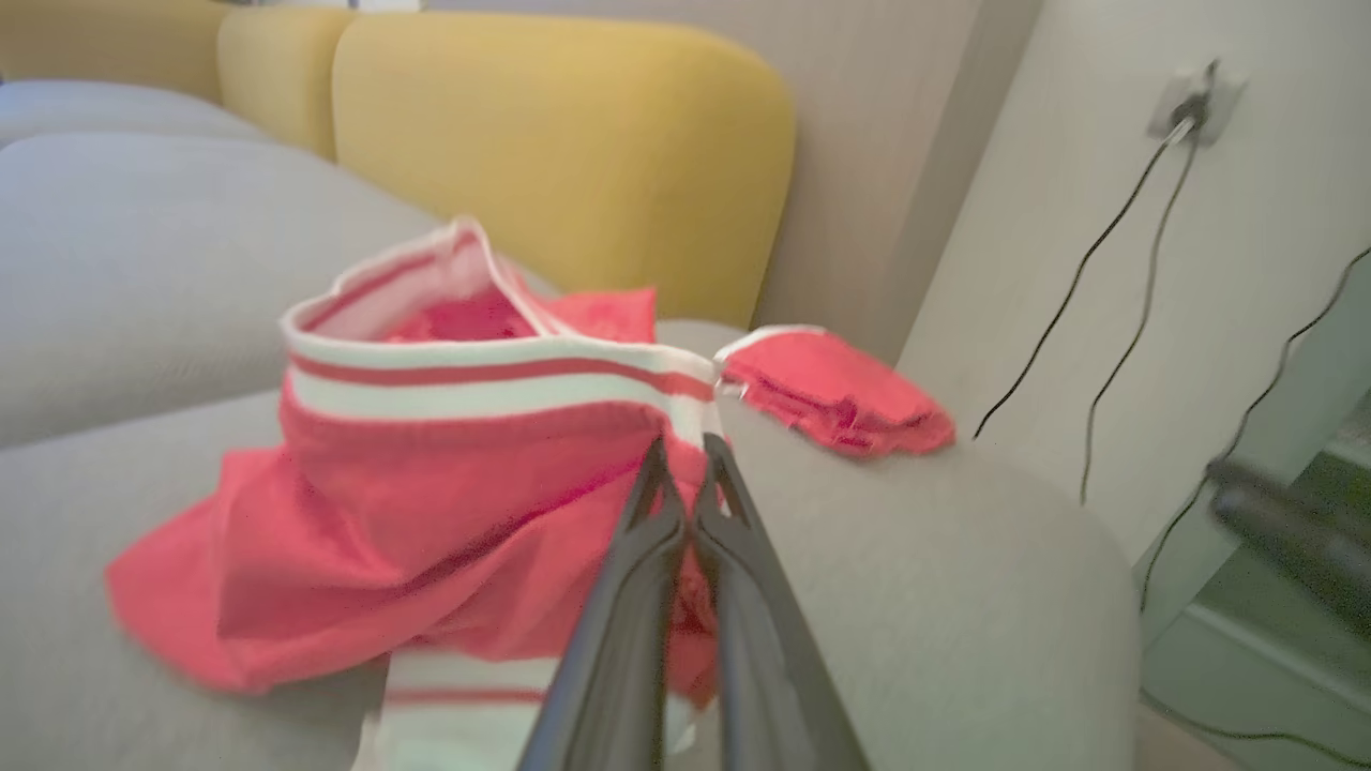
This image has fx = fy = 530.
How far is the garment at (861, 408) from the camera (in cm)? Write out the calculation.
Physical size ≈ 18.4 cm
Endpoints: (740, 340), (934, 449)
Size in the image = √((934 − 740)² + (449 − 340)²) = 223 px
Depth = focal length × physical size ÷ size in the image = 530 × 18.4 ÷ 223 = 43.7 cm
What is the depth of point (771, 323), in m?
0.927
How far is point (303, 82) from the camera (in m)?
1.268
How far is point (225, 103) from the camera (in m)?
1.831
